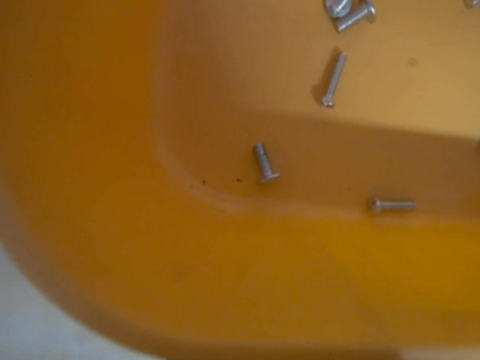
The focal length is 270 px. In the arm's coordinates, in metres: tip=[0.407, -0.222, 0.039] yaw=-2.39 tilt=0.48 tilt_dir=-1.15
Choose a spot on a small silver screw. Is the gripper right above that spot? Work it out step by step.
Small silver screw: pixel (270, 176)
Where the gripper would land: (268, 271)
Offset right in the image: about 0.001 m
Offset up in the image: about 0.040 m
Image right, in the arm's axes = (cos(yaw), sin(yaw)) = (cos(-2.39), sin(-2.39)) = (-0.731, -0.683)
Image up, in the arm's axes = (-sin(yaw), cos(yaw)) = (0.683, -0.731)
Move = offset right * image right + offset up * image up = 0.001 * (-0.731, -0.683) + 0.040 * (0.683, -0.731) = (0.027, -0.030) m
New position = tip + move = (0.407, -0.222) + (0.027, -0.030) = (0.434, -0.252) m
Distance to move = sqrt(0.027^2 + (-0.030)^2) = 0.040 m
Lined up (within 0.02 m)? 0.040 >= 0.02, so no
